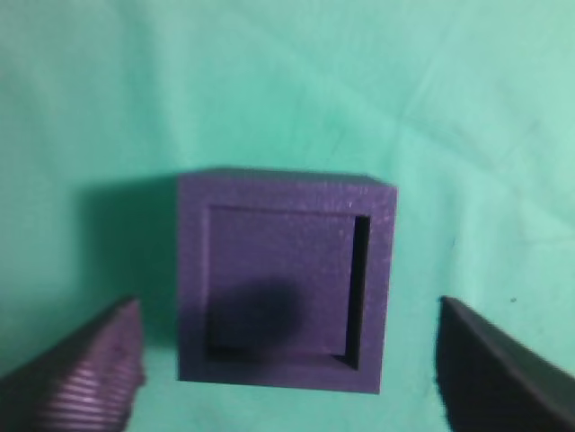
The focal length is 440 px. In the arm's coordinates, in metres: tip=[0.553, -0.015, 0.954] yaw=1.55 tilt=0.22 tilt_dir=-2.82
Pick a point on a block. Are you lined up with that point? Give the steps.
Block: at (277, 283)
Where the gripper would land: (292, 234)
Gap right in the picture ≈ -0.007 m
Gap up in the picture ≈ -0.020 m
Picture right, in the arm's axes = (cos(yaw), sin(yaw)) = (cos(1.55), sin(1.55)) = (0.021, 1.000)
Picture up, in the arm's axes = (-sin(yaw), cos(yaw)) = (-1.000, 0.021)
Move = gap right × picture right + gap up × picture up = -0.007 × (0.021, 1.000) + (-0.020) × (-1.000, 0.021) = (0.020, -0.007) m
Goal = tip + move = (0.553, -0.015) + (0.020, -0.007) = (0.573, -0.022) m
Length of the move = √(0.020² + (-0.007)²) = 0.021 m
Lined up (within 0.02 m)? 0.021 ≥ 0.02, so no
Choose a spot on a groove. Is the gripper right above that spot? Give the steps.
Groove: at (190, 280)
Where the gripper would land: (292, 234)
Gap right in the picture ≈ -0.041 m
Gap up in the picture ≈ -0.019 m
Picture right, in the arm's axes = (cos(yaw), sin(yaw)) = (cos(1.55), sin(1.55)) = (0.021, 1.000)
Picture up, in the arm's axes = (-sin(yaw), cos(yaw)) = (-1.000, 0.021)
Move = gap right × picture right + gap up × picture up = -0.041 × (0.021, 1.000) + (-0.019) × (-1.000, 0.021) = (0.018, -0.041) m
Goal = tip + move = (0.553, -0.015) + (0.018, -0.041) = (0.571, -0.056) m
Length of the move = √(0.018² + (-0.041)²) = 0.045 m
Lined up (within 0.02 m)? 0.045 ≥ 0.02, so no
